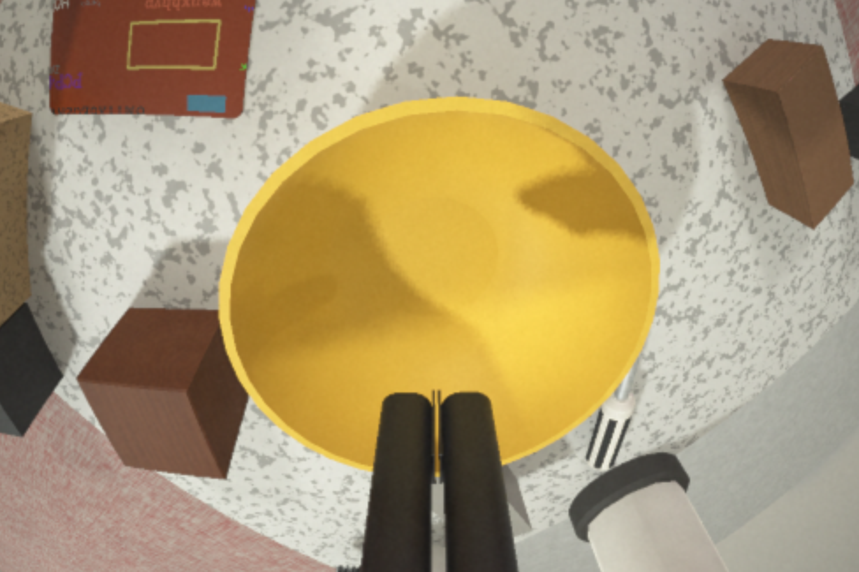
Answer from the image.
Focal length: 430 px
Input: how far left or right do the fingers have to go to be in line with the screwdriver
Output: 8.9 centimetres to the right
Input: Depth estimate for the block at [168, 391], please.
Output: 11.5 centimetres
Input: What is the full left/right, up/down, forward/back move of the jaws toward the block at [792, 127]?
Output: 13.2 centimetres to the right, 7.5 centimetres up and 4.2 centimetres forward
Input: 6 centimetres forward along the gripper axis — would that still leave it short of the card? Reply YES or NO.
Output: NO
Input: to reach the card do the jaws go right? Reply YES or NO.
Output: NO
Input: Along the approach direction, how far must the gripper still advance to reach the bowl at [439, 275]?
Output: 6.1 centimetres
